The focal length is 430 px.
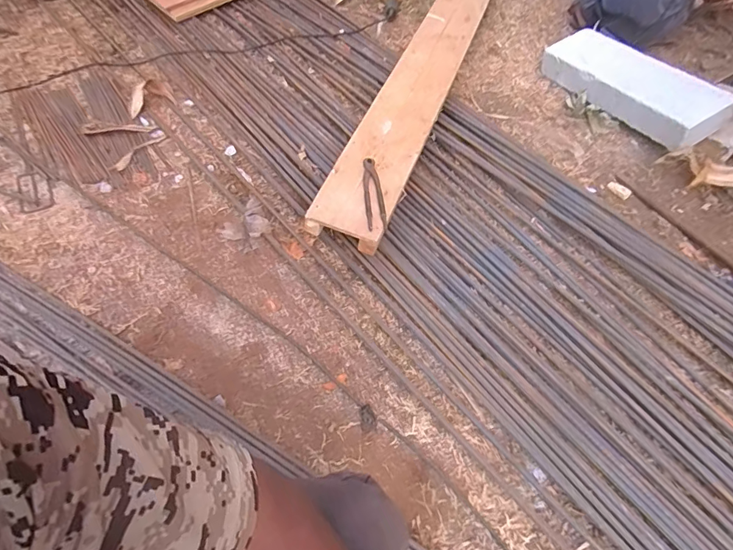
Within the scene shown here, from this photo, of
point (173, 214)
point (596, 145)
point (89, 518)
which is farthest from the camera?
point (596, 145)

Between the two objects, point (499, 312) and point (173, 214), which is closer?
point (499, 312)

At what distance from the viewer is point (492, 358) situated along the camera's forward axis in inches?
38.19

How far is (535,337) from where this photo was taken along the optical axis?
1.01 metres

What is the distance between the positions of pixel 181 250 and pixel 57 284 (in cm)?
27.8

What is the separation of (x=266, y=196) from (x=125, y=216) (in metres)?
0.37

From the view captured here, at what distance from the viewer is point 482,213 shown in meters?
1.23

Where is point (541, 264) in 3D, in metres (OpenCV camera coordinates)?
(0.464, -0.029, 1.139)

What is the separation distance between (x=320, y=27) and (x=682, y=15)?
1.40 m

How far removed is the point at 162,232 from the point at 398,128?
691 millimetres

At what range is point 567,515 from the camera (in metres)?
0.81

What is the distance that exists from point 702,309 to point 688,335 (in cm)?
7.7

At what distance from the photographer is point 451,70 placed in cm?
142.0

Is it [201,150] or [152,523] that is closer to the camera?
[152,523]

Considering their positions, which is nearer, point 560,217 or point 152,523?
point 152,523

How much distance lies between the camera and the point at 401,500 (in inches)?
32.28

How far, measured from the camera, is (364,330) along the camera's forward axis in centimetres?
100.0

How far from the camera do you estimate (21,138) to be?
4.274 ft

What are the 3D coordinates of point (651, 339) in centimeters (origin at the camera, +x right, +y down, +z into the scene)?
(69.0, 15.6, 103.4)

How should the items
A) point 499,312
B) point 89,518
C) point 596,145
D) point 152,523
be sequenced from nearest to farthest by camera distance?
point 89,518 < point 152,523 < point 499,312 < point 596,145

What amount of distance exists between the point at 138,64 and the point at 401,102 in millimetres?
945

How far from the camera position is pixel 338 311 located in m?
1.02

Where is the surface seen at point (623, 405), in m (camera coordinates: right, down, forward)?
(0.560, 0.283, 0.934)
